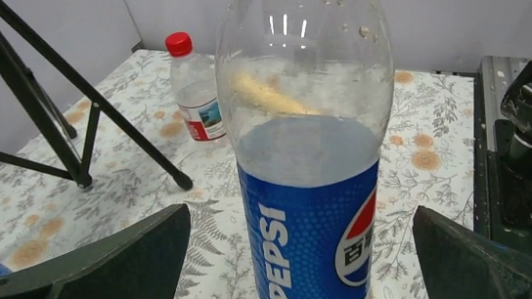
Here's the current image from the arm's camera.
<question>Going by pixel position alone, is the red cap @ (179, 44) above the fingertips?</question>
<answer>yes</answer>
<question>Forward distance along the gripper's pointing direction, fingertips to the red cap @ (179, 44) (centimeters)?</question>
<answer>33.8</answer>
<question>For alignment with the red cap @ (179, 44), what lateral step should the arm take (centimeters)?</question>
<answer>left by 15.6</answer>
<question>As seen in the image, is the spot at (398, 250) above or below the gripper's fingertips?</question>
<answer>below</answer>
